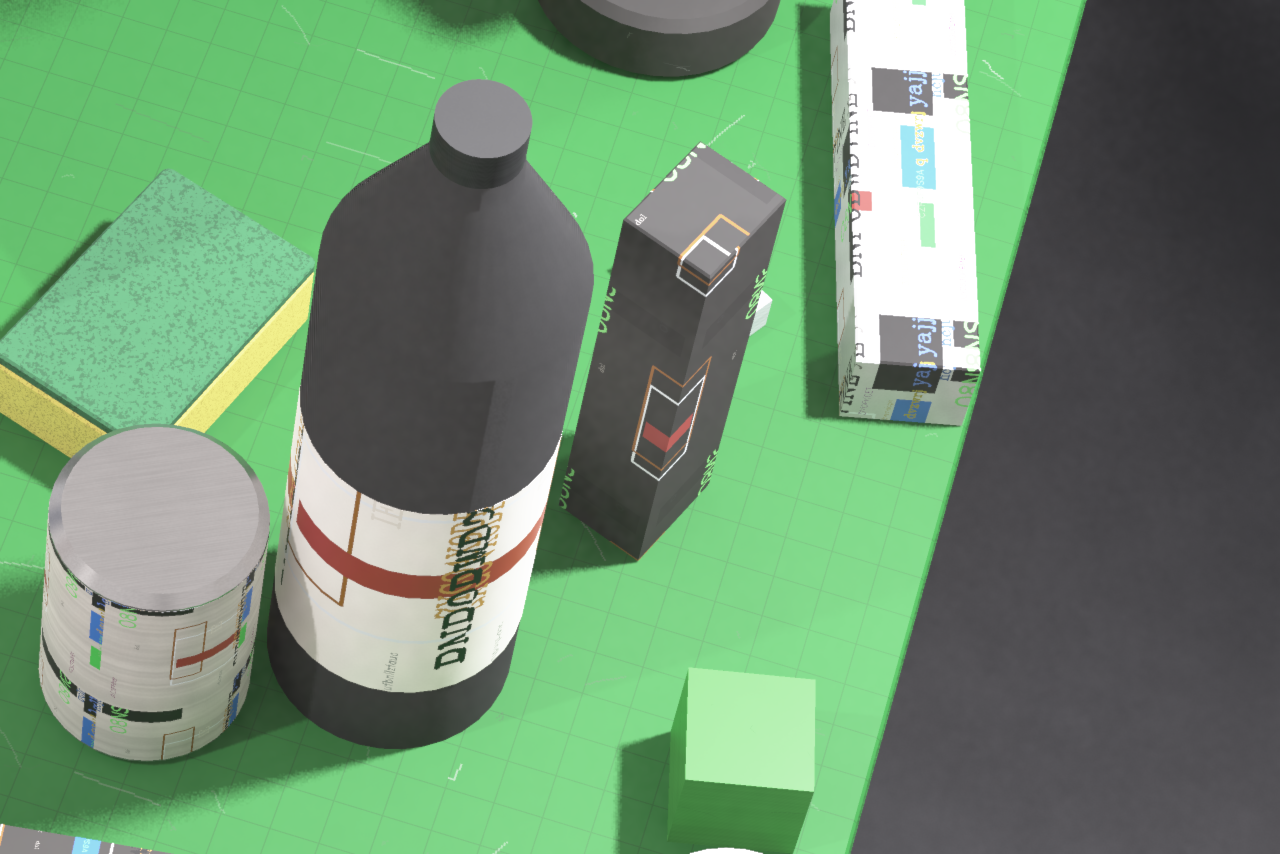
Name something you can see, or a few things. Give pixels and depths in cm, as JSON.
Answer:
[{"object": "cube", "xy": [741, 760], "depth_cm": 164.2}, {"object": "sponge", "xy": [155, 320], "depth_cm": 171.9}]

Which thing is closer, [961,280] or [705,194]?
[705,194]

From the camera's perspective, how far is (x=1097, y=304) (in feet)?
9.452

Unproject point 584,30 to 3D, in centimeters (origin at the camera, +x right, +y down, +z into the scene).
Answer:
(-2.2, -15.4, 184.7)

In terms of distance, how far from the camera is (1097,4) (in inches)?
118.56

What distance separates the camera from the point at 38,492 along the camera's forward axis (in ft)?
5.630

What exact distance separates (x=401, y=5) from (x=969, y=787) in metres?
0.941

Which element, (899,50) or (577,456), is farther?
(899,50)

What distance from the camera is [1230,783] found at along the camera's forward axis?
2.706 metres

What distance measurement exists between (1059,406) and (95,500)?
132.1 centimetres

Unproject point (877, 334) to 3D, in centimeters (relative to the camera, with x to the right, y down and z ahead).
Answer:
(8.8, -3.4, 175.8)

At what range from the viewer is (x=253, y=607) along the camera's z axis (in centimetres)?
161.5

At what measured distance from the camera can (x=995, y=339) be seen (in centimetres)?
285.6

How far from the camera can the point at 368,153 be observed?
5.970 ft

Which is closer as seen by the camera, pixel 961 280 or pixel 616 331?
pixel 616 331

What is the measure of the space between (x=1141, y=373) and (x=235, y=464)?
132.9 cm

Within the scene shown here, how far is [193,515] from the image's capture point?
5.216 feet

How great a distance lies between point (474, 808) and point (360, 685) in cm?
6.4
